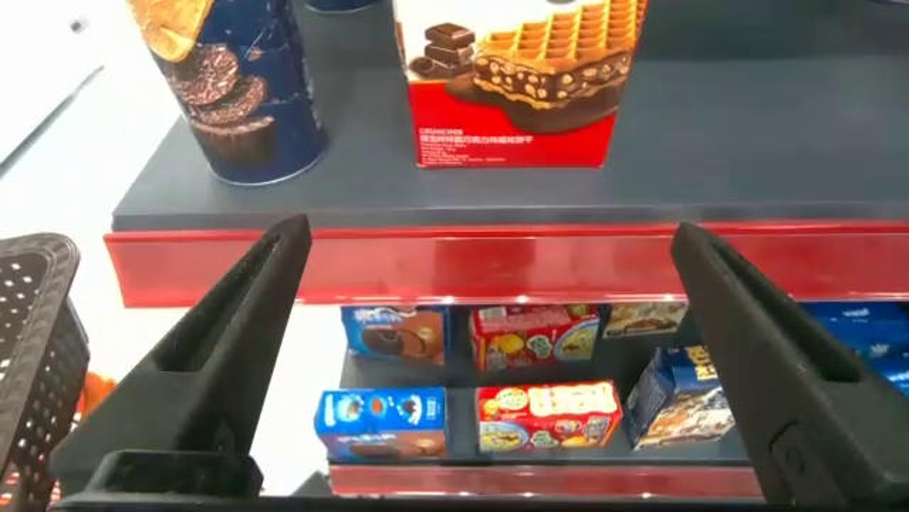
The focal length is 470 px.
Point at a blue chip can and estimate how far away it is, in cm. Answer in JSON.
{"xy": [225, 47], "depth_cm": 18.5}
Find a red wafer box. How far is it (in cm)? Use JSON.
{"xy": [541, 417], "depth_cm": 49.4}
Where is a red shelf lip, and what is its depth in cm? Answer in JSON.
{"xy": [831, 260], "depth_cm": 20.8}
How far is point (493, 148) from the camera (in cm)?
22.5
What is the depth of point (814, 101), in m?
0.260
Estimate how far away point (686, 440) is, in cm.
51.2
